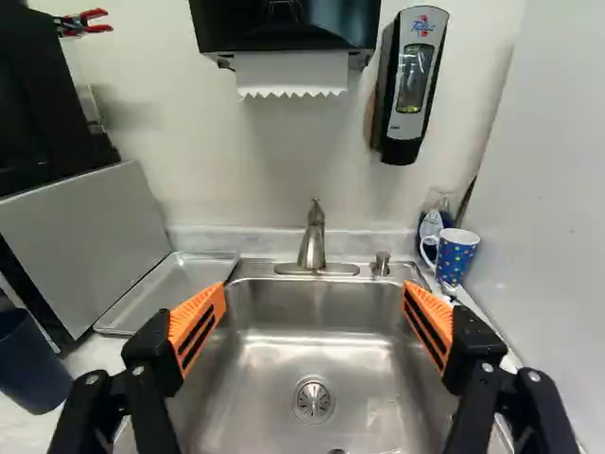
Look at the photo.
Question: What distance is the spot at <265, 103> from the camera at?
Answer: Approx. 0.546m

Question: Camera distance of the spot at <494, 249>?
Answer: Approx. 0.487m

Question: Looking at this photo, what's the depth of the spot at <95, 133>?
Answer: Approx. 0.480m

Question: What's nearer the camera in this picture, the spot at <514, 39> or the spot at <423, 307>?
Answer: The spot at <423, 307>

